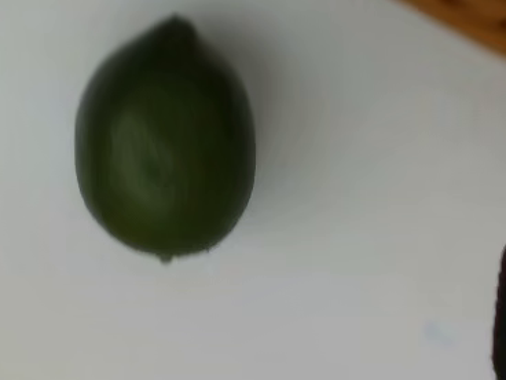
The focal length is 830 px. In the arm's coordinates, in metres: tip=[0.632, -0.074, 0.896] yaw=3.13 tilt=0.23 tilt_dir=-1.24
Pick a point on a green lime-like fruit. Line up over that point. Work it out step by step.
Green lime-like fruit: at (167, 139)
Spot straight below the gripper: (198, 127)
Error right in the image ≈ -0.008 m
Error up in the image ≈ -0.003 m
Image right, in the arm's axes = (cos(yaw), sin(yaw)) = (cos(3.13), sin(3.13)) = (-1.000, 0.012)
Image up, in the arm's axes = (-sin(yaw), cos(yaw)) = (-0.012, -1.000)
Move = error right × image right + error up × image up = -0.008 × (-1.000, 0.012) + (-0.003) × (-0.012, -1.000) = (0.008, 0.003) m
Target = tip + move = (0.632, -0.074) + (0.008, 0.003) = (0.640, -0.071) m
Distance to move = √(0.008² + 0.003²) = 0.009 m
Lined up already (within 0.02 m)? 0.009 < 0.02, so yes
